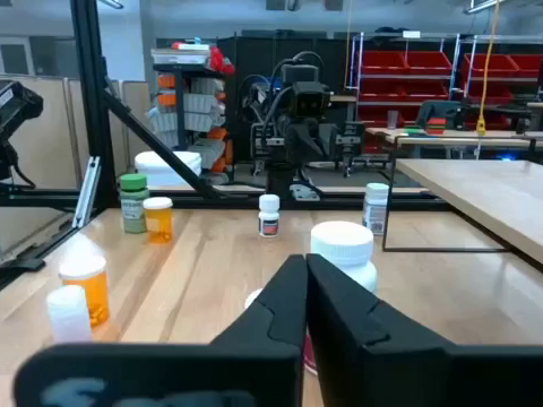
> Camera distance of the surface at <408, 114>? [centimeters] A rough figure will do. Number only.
381
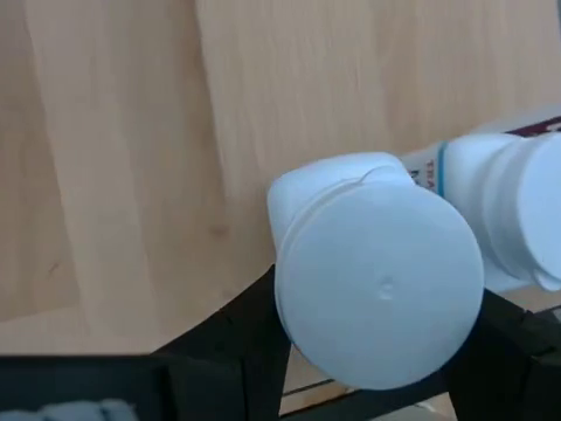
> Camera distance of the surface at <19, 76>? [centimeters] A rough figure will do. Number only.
27
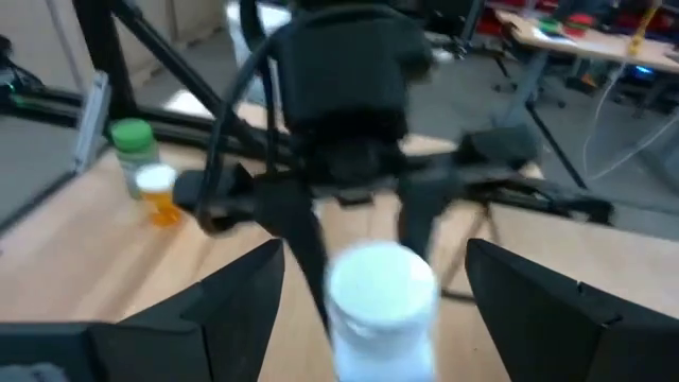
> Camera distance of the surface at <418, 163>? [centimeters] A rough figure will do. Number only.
18
